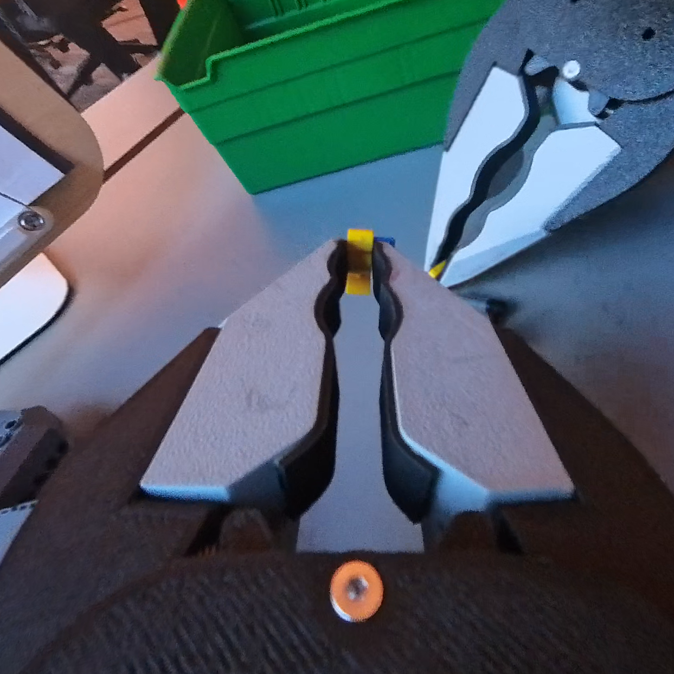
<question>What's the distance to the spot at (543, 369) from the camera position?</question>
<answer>84 mm</answer>
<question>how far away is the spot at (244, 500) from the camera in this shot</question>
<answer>68 mm</answer>
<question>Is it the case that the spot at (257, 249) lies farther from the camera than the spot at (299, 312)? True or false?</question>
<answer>True</answer>
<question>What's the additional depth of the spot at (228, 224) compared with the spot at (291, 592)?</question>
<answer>262 mm</answer>
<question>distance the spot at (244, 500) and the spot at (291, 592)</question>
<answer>17 mm</answer>
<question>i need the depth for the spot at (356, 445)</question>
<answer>201 mm</answer>
